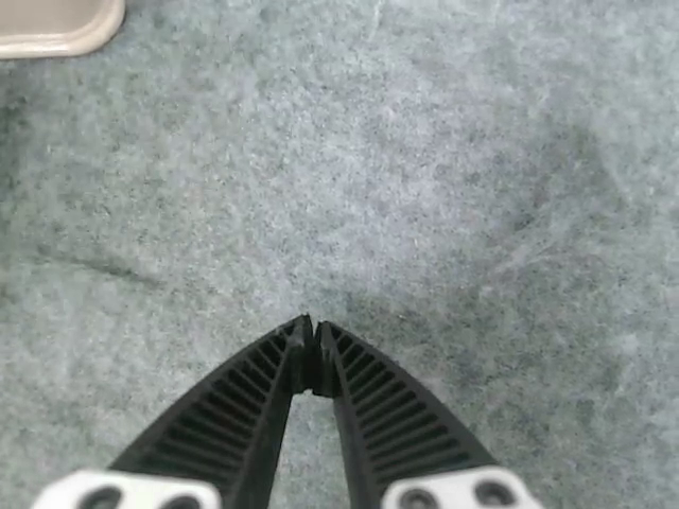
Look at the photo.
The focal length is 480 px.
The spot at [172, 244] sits 0.155 meters from the camera.
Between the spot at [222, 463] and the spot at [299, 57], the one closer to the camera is the spot at [222, 463].
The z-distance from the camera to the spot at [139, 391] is 0.146 meters.
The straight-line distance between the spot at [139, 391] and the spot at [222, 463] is 0.077 meters.
